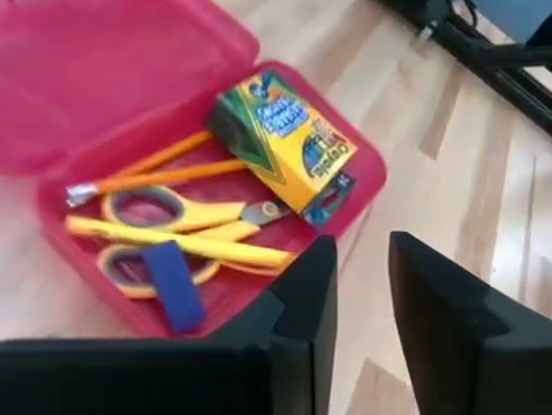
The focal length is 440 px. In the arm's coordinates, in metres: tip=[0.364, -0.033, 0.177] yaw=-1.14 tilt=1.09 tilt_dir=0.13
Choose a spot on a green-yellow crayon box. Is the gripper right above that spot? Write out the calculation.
Green-yellow crayon box: at (280, 147)
Going straight down, the gripper lands at: (176, 390)
Error right in the image ≈ 0.030 m
Error up in the image ≈ 0.150 m
Image right, in the arm's axes = (cos(yaw), sin(yaw)) = (cos(-1.14), sin(-1.14)) = (0.418, -0.909)
Image up, in the arm's axes = (-sin(yaw), cos(yaw)) = (0.909, 0.418)
Move = error right × image right + error up × image up = 0.030 × (0.418, -0.909) + 0.150 × (0.909, 0.418) = (0.149, 0.035) m
Target = tip + move = (0.364, -0.033) + (0.149, 0.035) = (0.513, 0.002) m
Distance to move = √(0.149² + 0.035²) = 0.153 m
Lined up (within 0.02 m)? 0.153 ≥ 0.02, so no
